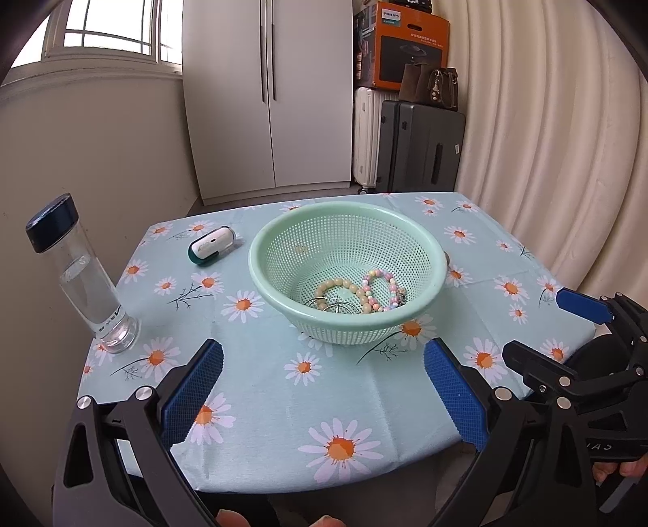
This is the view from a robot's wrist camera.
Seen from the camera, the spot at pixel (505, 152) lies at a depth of 799 millimeters.
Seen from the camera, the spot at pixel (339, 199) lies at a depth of 531 millimeters.
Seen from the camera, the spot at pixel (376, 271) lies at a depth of 333 millimeters.
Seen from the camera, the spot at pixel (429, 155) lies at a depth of 1036 millimeters.
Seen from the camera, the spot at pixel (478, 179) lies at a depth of 1023 millimeters.
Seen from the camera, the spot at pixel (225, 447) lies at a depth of 170 millimeters.
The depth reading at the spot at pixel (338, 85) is 1173 millimeters.
